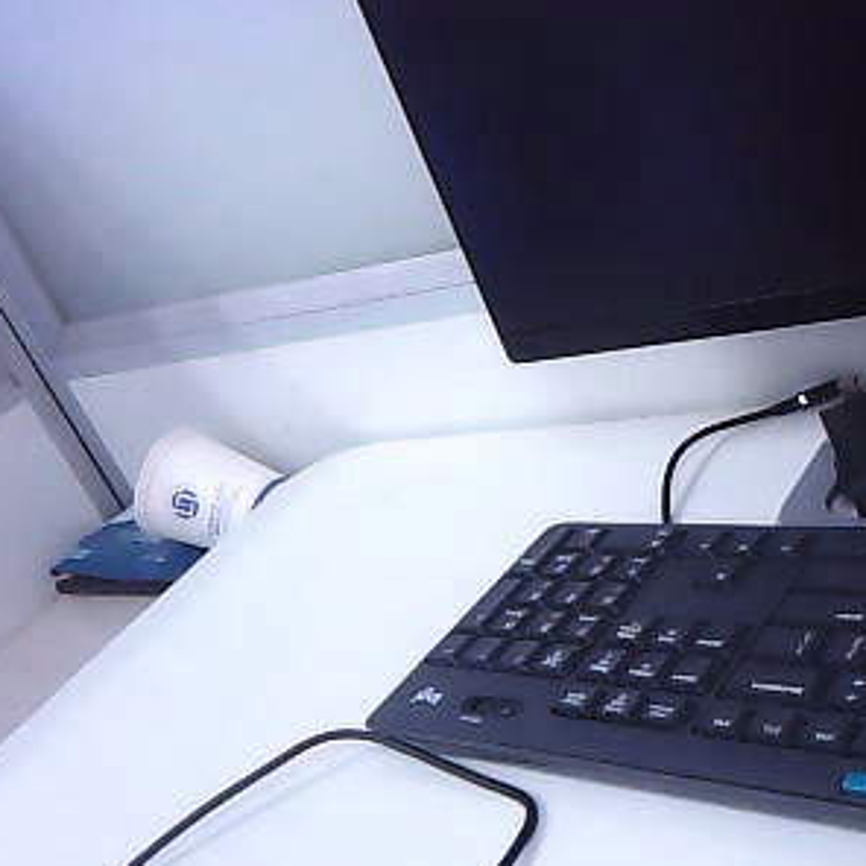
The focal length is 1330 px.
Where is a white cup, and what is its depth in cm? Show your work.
Pixel: (194, 490)
Edges: (178, 540), (224, 445)
Size in pixels = sqrt((224 - 178)^2 + (540 - 445)^2) = 106 px
Physical size: about 6.6 cm
Depth = focal length * physical size / size in pixels = 1330 * 6.6 / 106 = 82.8 cm
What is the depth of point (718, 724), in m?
0.438
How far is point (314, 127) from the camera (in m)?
0.729
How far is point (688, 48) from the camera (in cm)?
48.9
